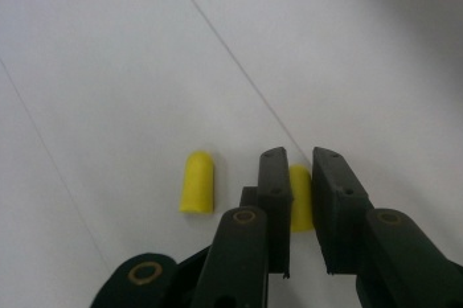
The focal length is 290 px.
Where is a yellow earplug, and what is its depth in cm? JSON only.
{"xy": [300, 198], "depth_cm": 9.1}
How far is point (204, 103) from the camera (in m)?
0.127
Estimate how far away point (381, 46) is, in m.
0.128
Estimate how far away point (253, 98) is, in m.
0.127
